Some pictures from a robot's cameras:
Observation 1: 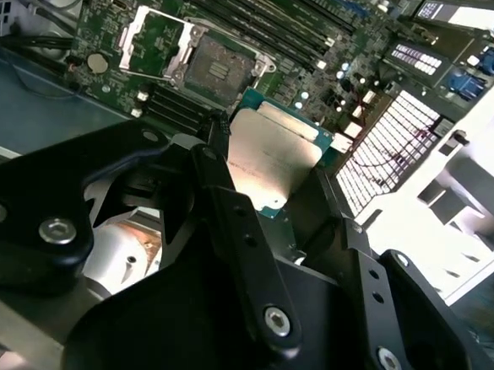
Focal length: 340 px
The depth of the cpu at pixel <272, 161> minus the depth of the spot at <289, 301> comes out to 8.7cm.
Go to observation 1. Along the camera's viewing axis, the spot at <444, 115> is 25.0cm out.
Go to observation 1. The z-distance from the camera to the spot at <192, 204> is 10.3cm.
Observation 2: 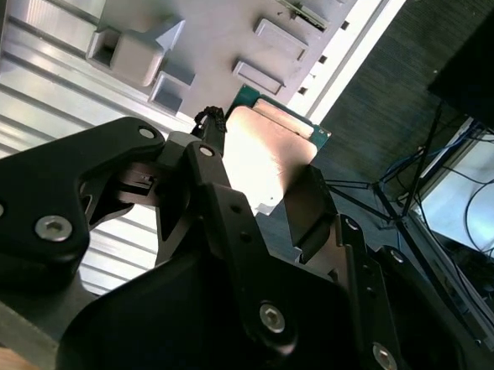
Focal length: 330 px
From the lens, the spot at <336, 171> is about 140.9cm away.
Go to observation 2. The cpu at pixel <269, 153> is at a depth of 15.1cm.
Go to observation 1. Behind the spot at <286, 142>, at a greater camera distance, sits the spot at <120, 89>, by 20.6cm.
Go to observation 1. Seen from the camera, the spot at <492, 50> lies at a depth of 23.5cm.
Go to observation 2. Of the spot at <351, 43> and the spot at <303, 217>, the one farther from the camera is the spot at <351, 43>.
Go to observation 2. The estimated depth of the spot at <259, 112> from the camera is 14.2cm.
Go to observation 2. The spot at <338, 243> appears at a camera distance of 11.0cm.
